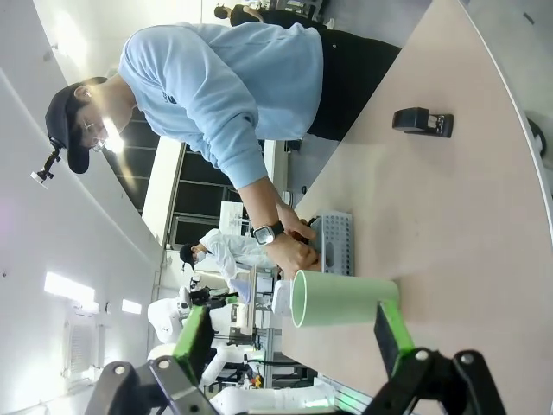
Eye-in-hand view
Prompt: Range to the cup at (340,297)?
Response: 43.0 centimeters

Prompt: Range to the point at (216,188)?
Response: 616.6 centimeters

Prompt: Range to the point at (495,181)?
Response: 28.2 centimeters

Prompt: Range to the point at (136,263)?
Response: 432.6 centimeters

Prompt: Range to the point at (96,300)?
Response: 295.3 centimeters

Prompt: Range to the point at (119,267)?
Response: 367.9 centimeters

